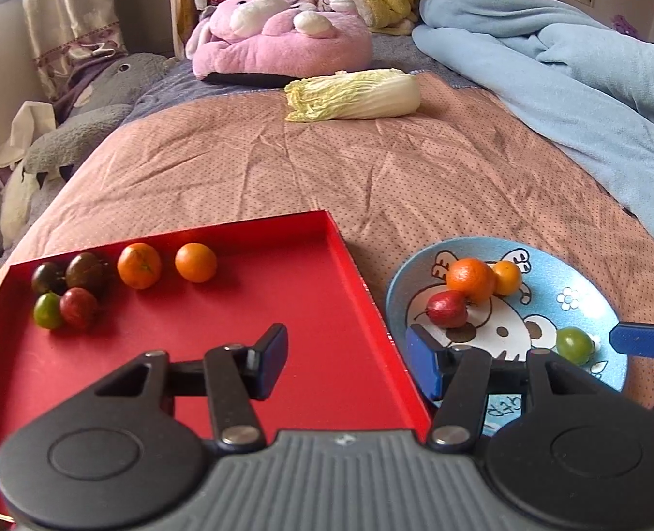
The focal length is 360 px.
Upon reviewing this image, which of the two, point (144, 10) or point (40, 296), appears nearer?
point (40, 296)

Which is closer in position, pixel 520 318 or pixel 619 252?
pixel 520 318

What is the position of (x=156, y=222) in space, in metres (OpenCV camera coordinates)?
(-0.183, -0.044, 0.353)

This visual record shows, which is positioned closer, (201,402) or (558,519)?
(558,519)

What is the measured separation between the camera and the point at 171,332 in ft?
0.85

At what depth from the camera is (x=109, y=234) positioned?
33.4cm

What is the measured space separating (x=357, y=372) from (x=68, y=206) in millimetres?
397

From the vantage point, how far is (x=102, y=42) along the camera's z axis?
40.62 inches

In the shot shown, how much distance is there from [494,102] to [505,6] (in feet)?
0.93

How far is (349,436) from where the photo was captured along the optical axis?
2.31 inches

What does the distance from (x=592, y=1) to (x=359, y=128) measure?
2653mm

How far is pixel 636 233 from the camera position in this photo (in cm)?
34.1

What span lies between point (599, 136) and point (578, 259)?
0.780 ft

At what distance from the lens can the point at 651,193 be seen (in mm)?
319

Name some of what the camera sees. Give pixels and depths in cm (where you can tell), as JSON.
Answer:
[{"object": "soft light blue blanket", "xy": [582, 92], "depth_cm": 40.7}, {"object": "pink dotted bedspread", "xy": [438, 178], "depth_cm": 39.9}, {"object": "flowered curtain", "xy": [70, 5]}, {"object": "pink plush bunny", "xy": [278, 37], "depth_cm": 55.3}, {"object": "big bed", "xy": [390, 178], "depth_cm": 40.8}, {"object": "grey plush toy", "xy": [89, 107]}]

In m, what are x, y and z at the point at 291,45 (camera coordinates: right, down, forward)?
(-0.067, -0.383, 0.543)

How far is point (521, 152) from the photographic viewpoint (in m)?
0.47

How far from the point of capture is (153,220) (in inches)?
14.02
